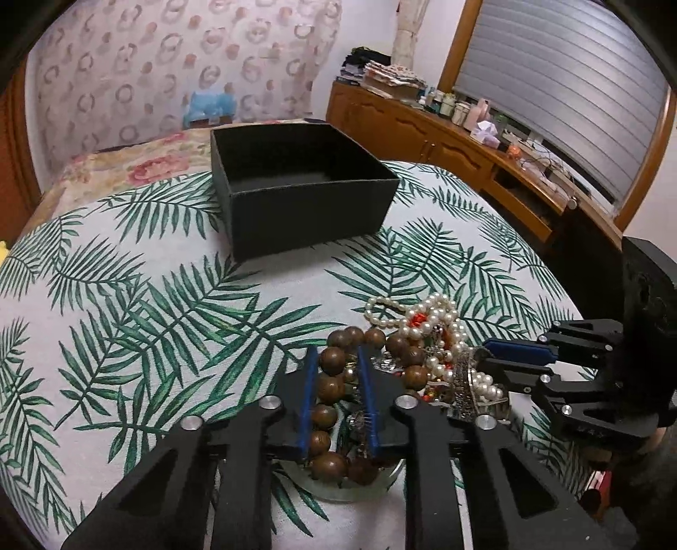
Question: What is the distance between pixel x=265, y=293 and the empty black box located at x=305, y=186, measured point to point? Roughly is fine. Reply in plain English.
Answer: Around 7 cm, point to point.

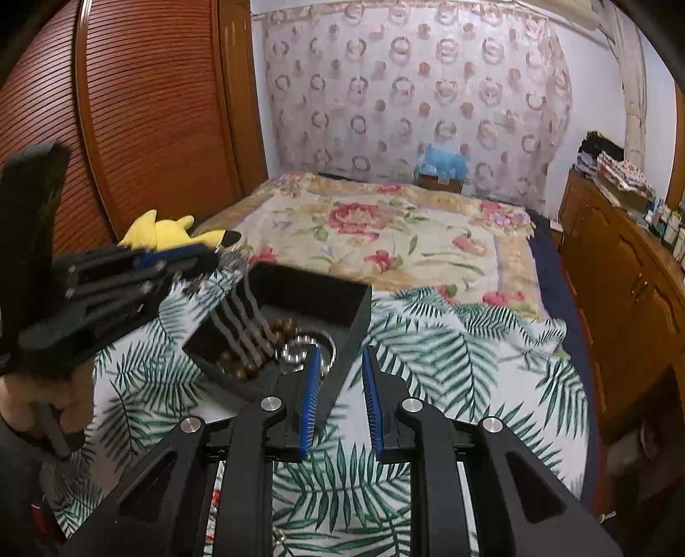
Question: What is the distance between pixel x=262, y=419 and the palm-leaf cloth located at x=450, y=356, measured point to point? Roughly is fine. Reply in plain English.
Answer: Around 21 cm, point to point.

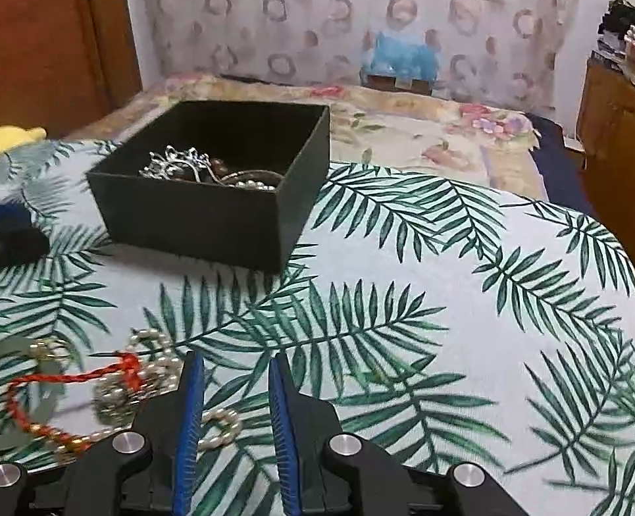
Question: What is the distance between the black open box located at x=213, y=218 and the floral cover located at x=402, y=126, measured point to point? Roughly is fine. Reply in plain English.
Answer: Around 105 cm, point to point.

